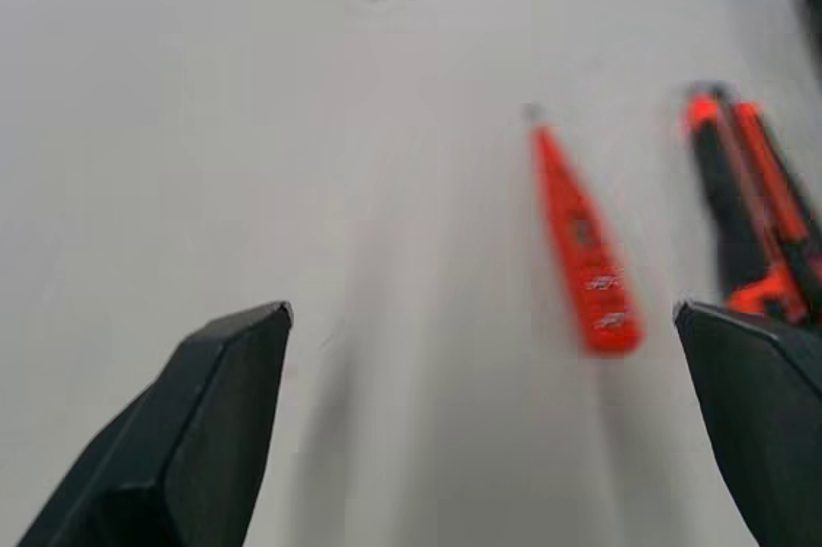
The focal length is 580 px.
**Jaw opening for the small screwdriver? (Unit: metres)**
0.018

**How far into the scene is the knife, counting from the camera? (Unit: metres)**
0.197

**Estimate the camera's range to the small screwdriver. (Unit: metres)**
0.188

